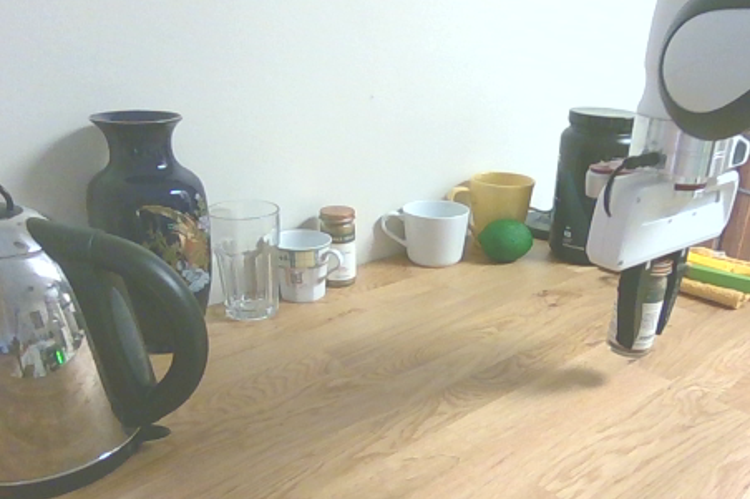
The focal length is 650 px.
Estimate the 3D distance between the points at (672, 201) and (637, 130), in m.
0.07
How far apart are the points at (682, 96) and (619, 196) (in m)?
0.12
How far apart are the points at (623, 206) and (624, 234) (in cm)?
2.5
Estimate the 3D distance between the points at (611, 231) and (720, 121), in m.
0.14
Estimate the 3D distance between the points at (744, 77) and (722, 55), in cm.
2.0
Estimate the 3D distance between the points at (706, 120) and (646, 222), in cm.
14.0
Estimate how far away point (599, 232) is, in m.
0.57
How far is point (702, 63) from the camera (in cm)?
43.0
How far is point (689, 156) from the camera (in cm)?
56.3
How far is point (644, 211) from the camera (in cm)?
57.5
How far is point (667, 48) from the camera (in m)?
0.45
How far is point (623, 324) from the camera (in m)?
0.66
